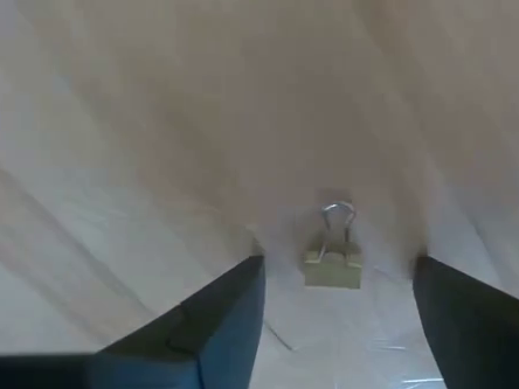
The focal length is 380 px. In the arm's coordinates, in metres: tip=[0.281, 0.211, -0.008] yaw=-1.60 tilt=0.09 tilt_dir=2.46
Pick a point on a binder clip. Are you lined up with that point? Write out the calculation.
Binder clip: at (332, 265)
Where the gripper would land: (350, 272)
Offset right in the image ≈ -0.005 m
Offset up in the image ≈ 0.005 m
Image right, in the arm's axes = (cos(yaw), sin(yaw)) = (cos(-1.60), sin(-1.60)) = (-0.029, -1.000)
Image up, in the arm's axes = (-sin(yaw), cos(yaw)) = (1.000, -0.029)
Move = offset right × image right + offset up × image up = -0.005 × (-0.029, -1.000) + 0.005 × (1.000, -0.029) = (0.005, 0.005) m
Target = tip + move = (0.281, 0.211) + (0.005, 0.005) = (0.286, 0.216) m
Distance to move = √(0.005² + 0.005²) = 0.007 m
Lined up (within 0.02 m)? 0.007 < 0.02, so yes
